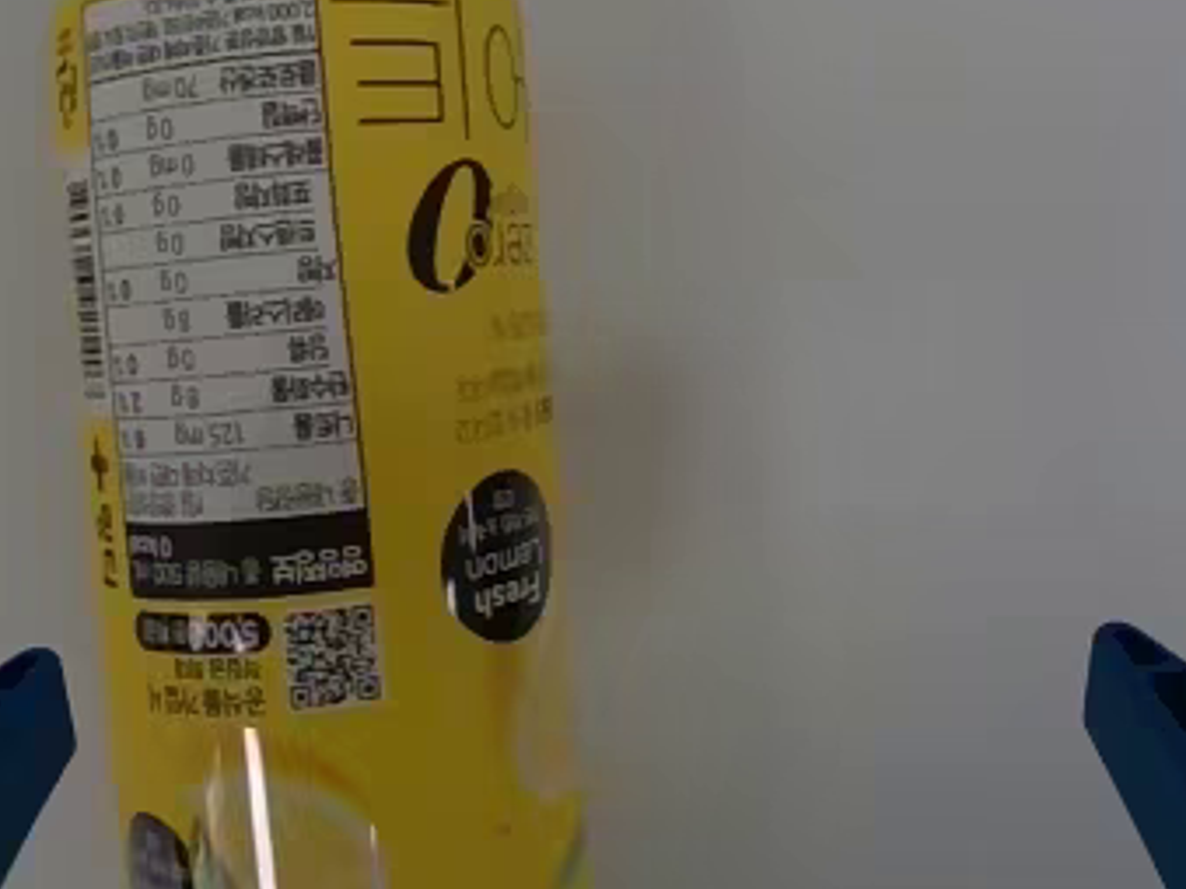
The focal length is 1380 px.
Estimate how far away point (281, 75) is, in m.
0.161
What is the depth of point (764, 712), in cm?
22.7
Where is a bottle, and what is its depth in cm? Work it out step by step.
Location: (323, 484)
Endpoints: (110, 693), (567, 658)
Apparent size = √((567 − 110)² + (693 − 658)²) = 458 px
Physical size ≈ 5.8 cm
Distance from the camera = focal length × physical size ÷ apparent size = 1380 × 5.8 ÷ 458 = 17.5 cm
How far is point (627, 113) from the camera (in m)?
0.225
